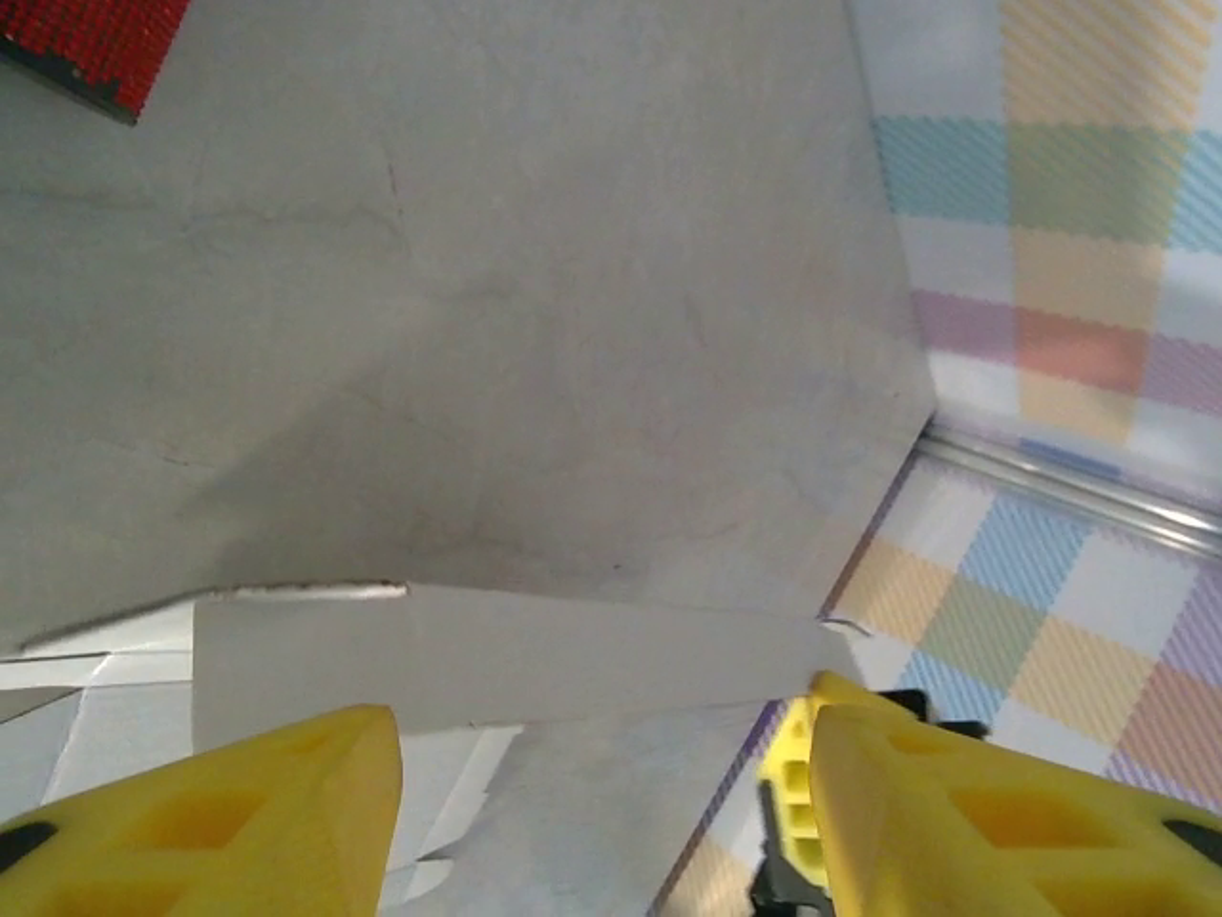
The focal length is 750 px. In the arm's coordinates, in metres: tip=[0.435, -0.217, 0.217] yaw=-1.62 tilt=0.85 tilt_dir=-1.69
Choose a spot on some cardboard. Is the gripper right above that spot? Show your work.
Cardboard: pixel (455, 658)
Spot straight below the gripper: (78, 370)
Error right in the image ~ 0.011 m
Error up in the image ~ -0.022 m
Image right, in the arm's axes = (cos(yaw), sin(yaw)) = (cos(-1.62), sin(-1.62)) = (-0.049, -0.999)
Image up, in the arm's axes = (-sin(yaw), cos(yaw)) = (0.999, -0.049)
Move = error right * image right + error up * image up = 0.011 * (-0.049, -0.999) + (-0.022) * (0.999, -0.049) = (-0.023, -0.010) m
Goal = tip + move = (0.435, -0.217) + (-0.023, -0.010) = (0.412, -0.227) m
Distance to move = sqrt((-0.023)**2 + (-0.010)**2) = 0.025 m
Lined up (within 0.02 m)? 0.025 >= 0.02, so no
